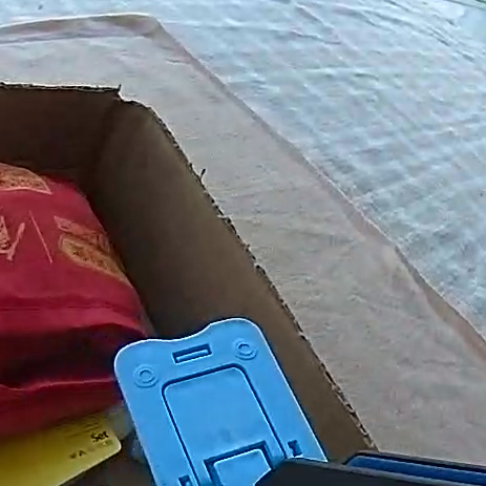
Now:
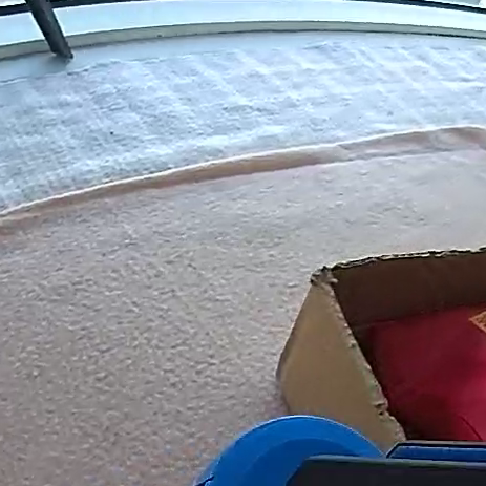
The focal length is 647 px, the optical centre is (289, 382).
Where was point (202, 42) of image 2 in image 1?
out of view
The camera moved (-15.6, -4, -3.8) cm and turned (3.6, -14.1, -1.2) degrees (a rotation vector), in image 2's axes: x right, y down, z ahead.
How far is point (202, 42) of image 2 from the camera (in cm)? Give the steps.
Match in image 1: out of view, so can't triangulate
Estimated depth ≈ 48.1 cm
